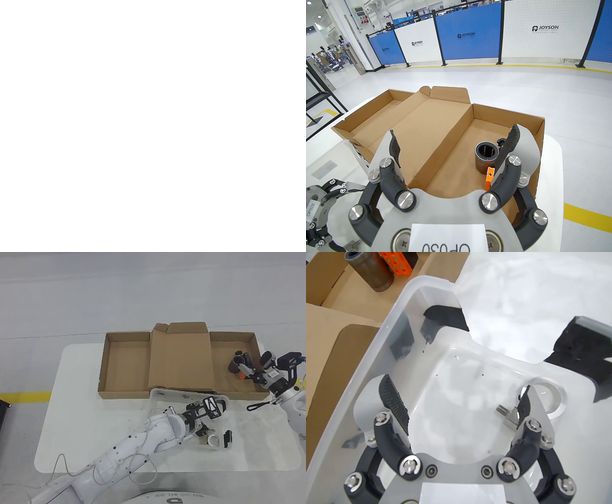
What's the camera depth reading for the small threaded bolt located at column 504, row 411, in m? 0.157m
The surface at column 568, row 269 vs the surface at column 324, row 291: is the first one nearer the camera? yes
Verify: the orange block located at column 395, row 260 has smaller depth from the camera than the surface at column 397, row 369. no
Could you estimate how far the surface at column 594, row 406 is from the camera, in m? 0.150m
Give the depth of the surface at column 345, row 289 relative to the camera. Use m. 0.280m
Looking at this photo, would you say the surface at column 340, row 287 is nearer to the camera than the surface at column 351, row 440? no
